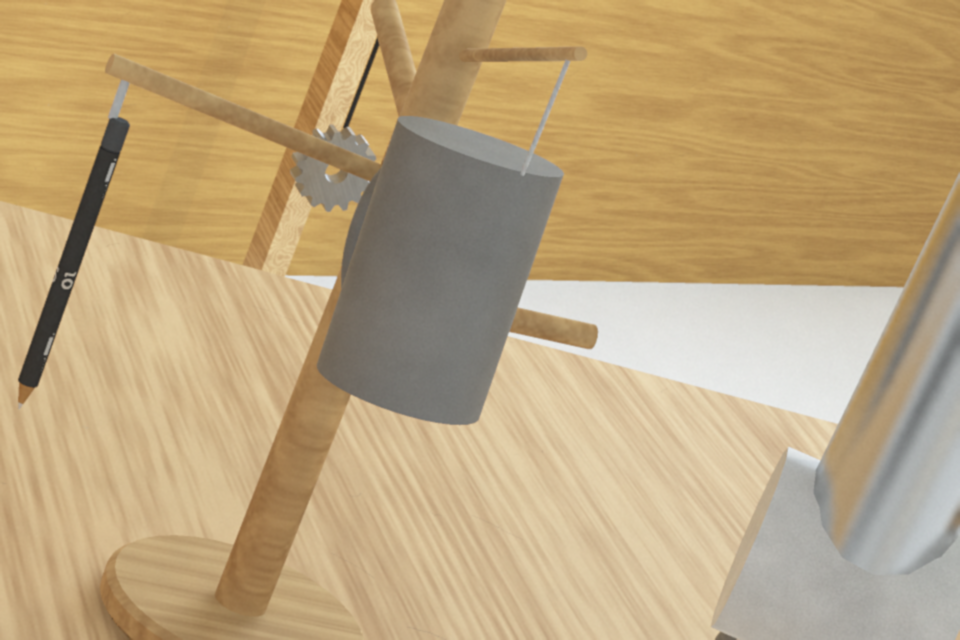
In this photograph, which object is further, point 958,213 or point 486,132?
point 486,132

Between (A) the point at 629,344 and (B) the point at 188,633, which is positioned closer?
(B) the point at 188,633

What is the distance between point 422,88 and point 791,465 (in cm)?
20.8

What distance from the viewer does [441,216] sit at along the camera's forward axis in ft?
3.05

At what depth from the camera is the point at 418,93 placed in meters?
1.01

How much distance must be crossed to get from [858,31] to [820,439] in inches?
159.73

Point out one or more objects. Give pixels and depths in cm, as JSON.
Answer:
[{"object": "mug", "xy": [436, 270], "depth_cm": 93.2}, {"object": "pen", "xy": [72, 256], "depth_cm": 99.8}]

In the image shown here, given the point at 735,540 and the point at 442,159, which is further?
the point at 735,540

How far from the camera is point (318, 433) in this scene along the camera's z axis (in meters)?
1.05

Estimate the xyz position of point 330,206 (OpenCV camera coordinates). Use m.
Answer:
(-0.065, -0.049, 1.111)

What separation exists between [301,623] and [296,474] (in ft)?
0.24

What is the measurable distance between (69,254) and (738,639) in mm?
298

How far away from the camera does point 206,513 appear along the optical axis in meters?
1.20

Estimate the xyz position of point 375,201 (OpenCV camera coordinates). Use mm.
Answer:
(-39, -44, 949)

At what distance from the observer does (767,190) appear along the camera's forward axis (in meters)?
5.66

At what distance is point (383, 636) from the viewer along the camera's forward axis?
1145 millimetres

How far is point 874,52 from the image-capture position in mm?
5706

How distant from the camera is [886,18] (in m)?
5.67
